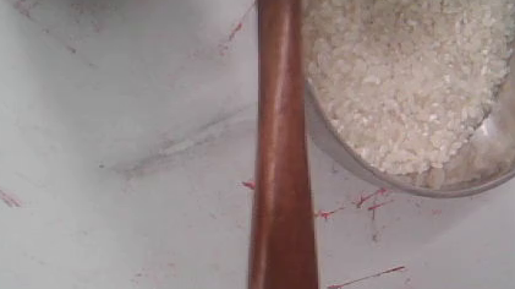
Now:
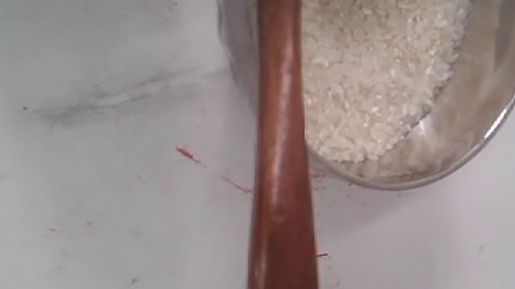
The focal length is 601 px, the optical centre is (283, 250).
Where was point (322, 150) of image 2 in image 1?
[384, 166]
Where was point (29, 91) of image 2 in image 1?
[103, 150]
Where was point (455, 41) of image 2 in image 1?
[508, 36]
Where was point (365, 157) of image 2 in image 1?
[429, 166]
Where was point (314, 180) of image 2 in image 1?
[381, 195]
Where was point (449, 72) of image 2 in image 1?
[506, 69]
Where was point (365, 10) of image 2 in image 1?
[410, 22]
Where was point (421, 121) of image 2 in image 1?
[483, 122]
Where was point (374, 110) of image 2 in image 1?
[433, 118]
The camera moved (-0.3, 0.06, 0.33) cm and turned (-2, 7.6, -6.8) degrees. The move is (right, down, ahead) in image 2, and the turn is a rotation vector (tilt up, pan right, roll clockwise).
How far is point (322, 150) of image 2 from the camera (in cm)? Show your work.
In image 1: (384, 166)
Lens distortion: small
Without the rotation = (384, 166) rotated by (2, -7.6, 6.8) degrees = (314, 154)
Disparity in x = 314 - 322 = -8 px, too small to triangulate
Estimated depth ≈ 24.4 cm
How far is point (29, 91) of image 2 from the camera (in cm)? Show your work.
In image 1: (103, 150)
Lens distortion: small
Without the rotation = (103, 150) rotated by (2, -7.6, 6.8) degrees = (26, 96)
Disparity in y = 96 - 91 = 5 px, too small to triangulate
Estimated depth ≈ 22.8 cm
